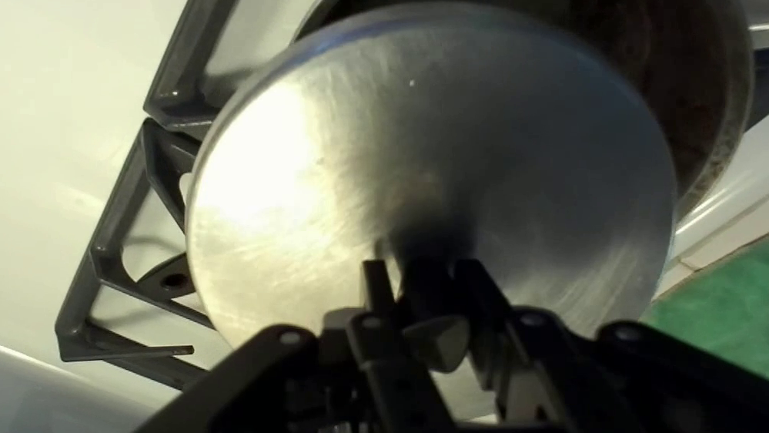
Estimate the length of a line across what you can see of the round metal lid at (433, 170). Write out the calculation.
Physical size: about 13.2 cm
Endpoints: (193, 179), (671, 163)
Size in pixels = sqrt((671 - 193)^2 + (179 - 163)^2) = 478 px
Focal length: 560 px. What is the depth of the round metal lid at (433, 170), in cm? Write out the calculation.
Depth = focal length * physical size / size in pixels = 560 * 13.2 / 478 = 15.5 cm
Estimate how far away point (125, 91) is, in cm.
31.0
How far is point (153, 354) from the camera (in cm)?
41.4
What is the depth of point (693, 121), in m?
0.205
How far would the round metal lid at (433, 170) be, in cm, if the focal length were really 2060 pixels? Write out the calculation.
Depth = focal length * physical size / size in pixels = 2060 * 13.2 / 478 = 56.9 cm
